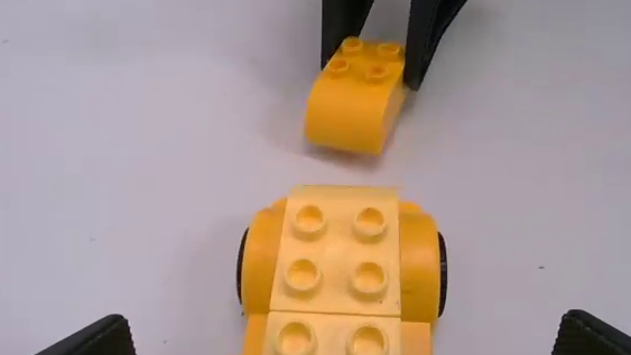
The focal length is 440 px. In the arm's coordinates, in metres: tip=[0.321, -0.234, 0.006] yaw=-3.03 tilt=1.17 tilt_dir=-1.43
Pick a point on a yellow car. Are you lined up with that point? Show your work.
Yellow car: pixel (328, 315)
Where the gripper would land, going straight down: (347, 344)
Error right in the picture ~ -0.004 m
Error up in the picture ~ 0.007 m
Picture right, in the arm's axes = (cos(yaw), sin(yaw)) = (cos(-3.03), sin(-3.03)) = (-0.994, -0.111)
Picture up, in the arm's axes = (-sin(yaw), cos(yaw)) = (0.111, -0.994)
Move = error right * picture right + error up * picture up = -0.004 * (-0.994, -0.111) + 0.007 * (0.111, -0.994) = (0.005, -0.007) m
New position = tip + move = (0.321, -0.234) + (0.005, -0.007) = (0.326, -0.241) m
Length of the move = sqrt(0.005**2 + (-0.007)**2) = 0.009 m
Lined up (within 0.02 m)? 0.009 < 0.02, so yes
